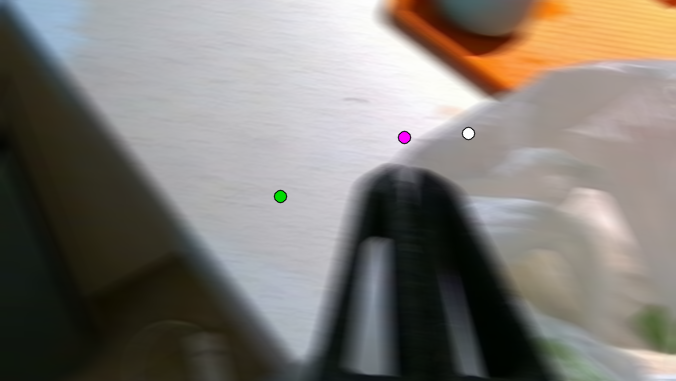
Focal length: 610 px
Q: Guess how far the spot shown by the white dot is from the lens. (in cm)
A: 26.3 centimeters.
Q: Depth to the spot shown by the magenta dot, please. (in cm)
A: 48.0 centimeters or so.
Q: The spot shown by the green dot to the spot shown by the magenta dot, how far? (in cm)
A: My estimate is 11.4 centimeters.
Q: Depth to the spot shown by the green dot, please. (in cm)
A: Somewhere near 43.2 centimeters.
